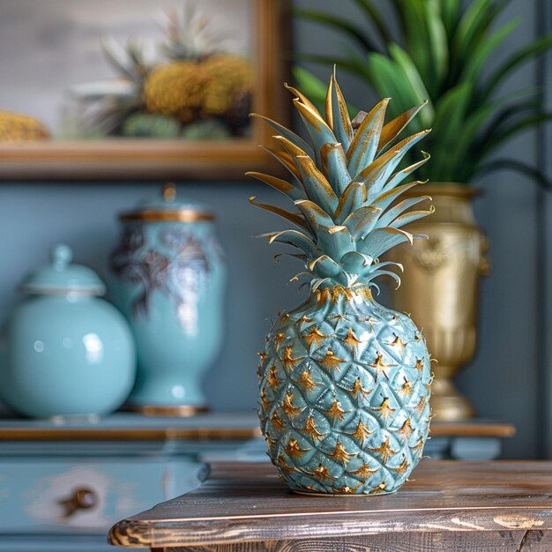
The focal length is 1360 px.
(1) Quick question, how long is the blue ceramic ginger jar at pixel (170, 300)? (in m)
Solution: About 0.30 m.
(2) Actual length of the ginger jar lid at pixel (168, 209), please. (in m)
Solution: About 0.12 m.
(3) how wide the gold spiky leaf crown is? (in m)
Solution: About 0.15 m.
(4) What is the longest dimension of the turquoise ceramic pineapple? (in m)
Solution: About 0.36 m.
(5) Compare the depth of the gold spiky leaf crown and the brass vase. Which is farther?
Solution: The brass vase.
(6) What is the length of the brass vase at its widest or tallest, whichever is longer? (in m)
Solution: About 0.30 m.
